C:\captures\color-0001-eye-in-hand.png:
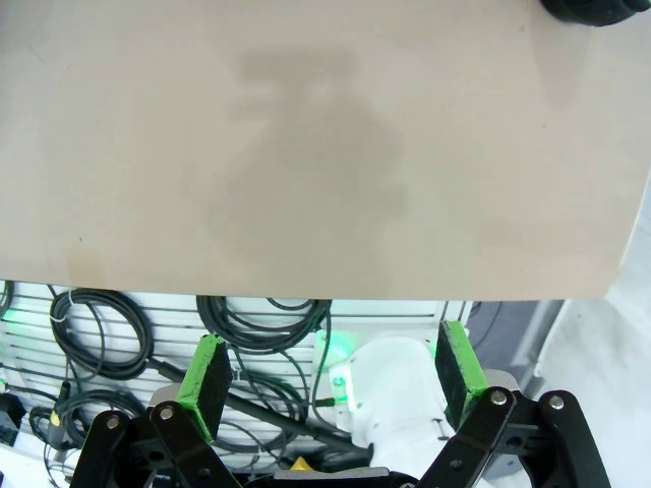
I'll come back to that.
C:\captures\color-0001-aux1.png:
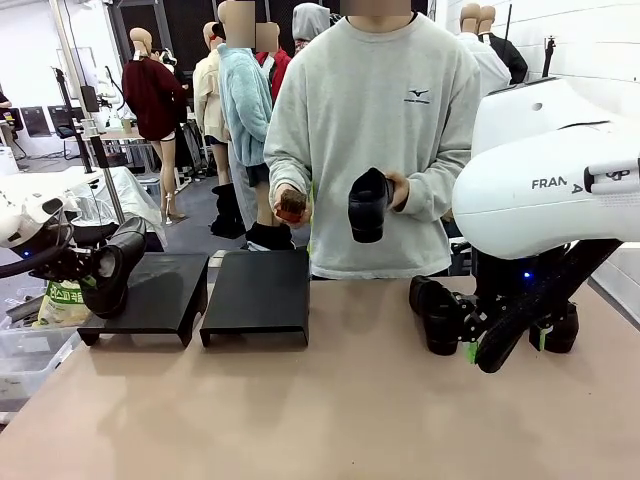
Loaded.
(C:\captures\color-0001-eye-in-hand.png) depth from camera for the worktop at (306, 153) About 0.273 metres
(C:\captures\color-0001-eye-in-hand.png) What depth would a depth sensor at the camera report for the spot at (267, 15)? About 0.224 metres
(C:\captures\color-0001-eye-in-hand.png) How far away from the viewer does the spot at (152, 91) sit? About 0.239 metres
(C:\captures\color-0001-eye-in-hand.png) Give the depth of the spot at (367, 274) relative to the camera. About 0.323 metres
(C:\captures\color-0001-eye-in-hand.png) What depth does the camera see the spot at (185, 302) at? About 0.489 metres
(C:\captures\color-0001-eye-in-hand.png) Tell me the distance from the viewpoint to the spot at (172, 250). About 0.298 metres
